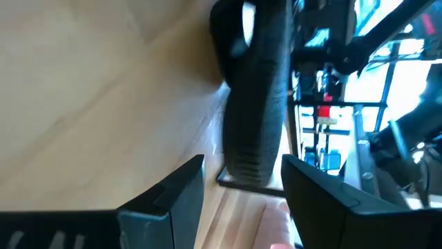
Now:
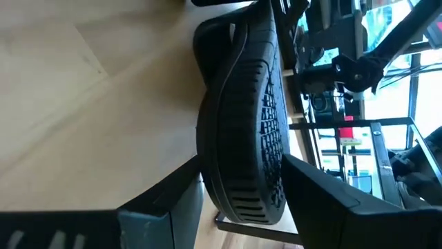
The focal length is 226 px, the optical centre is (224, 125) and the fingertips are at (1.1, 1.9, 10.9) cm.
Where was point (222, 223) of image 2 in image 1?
[222, 182]
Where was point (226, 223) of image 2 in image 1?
[225, 182]
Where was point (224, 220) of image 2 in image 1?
[224, 180]
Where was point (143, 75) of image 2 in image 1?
[169, 45]
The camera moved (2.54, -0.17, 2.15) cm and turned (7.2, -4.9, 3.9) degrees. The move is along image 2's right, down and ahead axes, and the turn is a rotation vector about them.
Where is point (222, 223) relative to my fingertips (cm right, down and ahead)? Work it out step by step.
Same point in image 1: (222, 182)
Lens distortion: small
With the camera's turn undone = (222, 182) rotated by (-7.2, 4.9, -3.9) degrees = (247, 213)
Shift in x = 247 − 222 = 25 px
Pixels from centre = 247 − 224 = 23 px
Depth = (focal length × move right − pixels from centre × move ahead) / shift = (226 × 2.54 − 23 × 2.15) / 25 = (574.04 − 49.45) / 25 = 524.59 / 25 = 21.0 cm
Right of the camera = (x − centre x) × depth / focal length = (222 − 224) × 21.0 / 226 = -0.2 cm
Down from the camera = (y − centre y) × depth / focal length = (223 − 125) × 21.0 / 226 = 9.1 cm
From the fingertips = (right, down, depth) − fingertips = (-0.2, 9.1, 21.0) − (1.1, 1.9, 10.9) = (-1.3, 7.2, 10.1) cm
Between the fingers? no
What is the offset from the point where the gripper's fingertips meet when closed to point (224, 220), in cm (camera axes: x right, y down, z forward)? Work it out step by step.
Same point in image 1: (224, 180)
Lens distortion: small
With the camera's turn undone = (224, 180) rotated by (-7.2, 4.9, -3.9) degrees = (249, 211)
Shift in x = 249 − 224 = 25 px
Pixels from centre = 249 − 224 = 25 px
Depth = (focal length × move right − pixels from centre × move ahead) / shift = (226 × 2.54 − 25 × 2.15) / 25 = (574.04 − 53.75) / 25 = 520.29 / 25 = 20.8 cm
Right of the camera = (x − centre x) × depth / focal length = (224 − 224) × 20.8 / 226 = 0.0 cm
Down from the camera = (y − centre y) × depth / focal length = (220 − 125) × 20.8 / 226 = 8.7 cm
From the fingertips = (right, down, depth) − fingertips = (0.0, 8.7, 20.8) − (1.1, 1.9, 10.9) = (-1.1, 6.8, 9.9) cm
Between the fingers? no
